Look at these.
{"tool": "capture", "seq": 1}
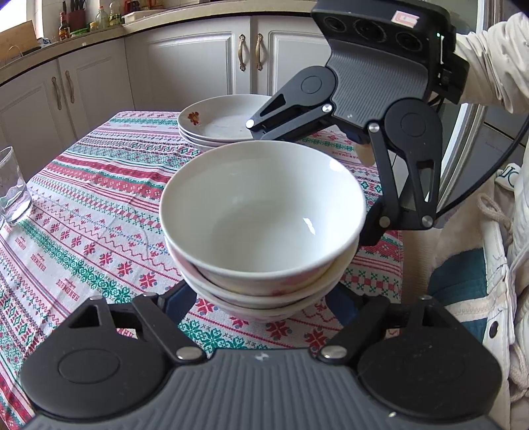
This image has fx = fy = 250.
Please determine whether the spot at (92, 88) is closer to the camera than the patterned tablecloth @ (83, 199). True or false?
False.

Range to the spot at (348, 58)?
14.9 cm.

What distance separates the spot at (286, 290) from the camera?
9.7 cm.

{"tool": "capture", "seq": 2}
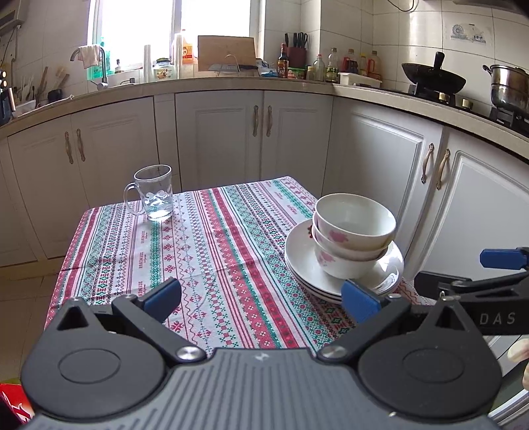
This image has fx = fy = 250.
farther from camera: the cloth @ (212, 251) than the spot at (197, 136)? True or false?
False.

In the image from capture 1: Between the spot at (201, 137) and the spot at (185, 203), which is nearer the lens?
The spot at (185, 203).

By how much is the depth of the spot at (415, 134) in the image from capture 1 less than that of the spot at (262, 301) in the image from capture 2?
19.1 cm.

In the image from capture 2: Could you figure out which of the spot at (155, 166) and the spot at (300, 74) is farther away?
The spot at (300, 74).

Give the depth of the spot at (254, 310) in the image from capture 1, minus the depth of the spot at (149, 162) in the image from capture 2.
-83.9 cm.

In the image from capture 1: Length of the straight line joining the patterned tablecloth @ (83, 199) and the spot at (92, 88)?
85.4 cm.

